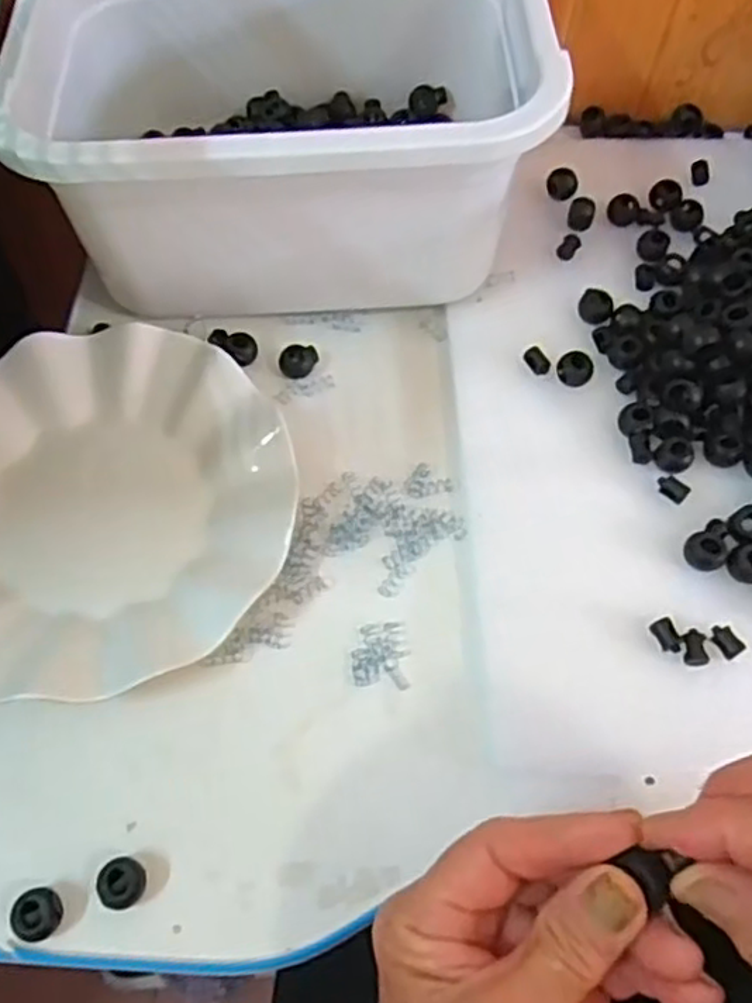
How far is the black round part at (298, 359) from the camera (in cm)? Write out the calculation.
Opposite edges: (277, 362), (318, 362)
Real size ≈ 2.1 cm
Size in pixels = 318 − 277 = 41 px
Focal length ≈ 830 px
Distance from the camera = focal length × real size / size in pixels = 830 × 2.1 / 41 = 42.5 cm
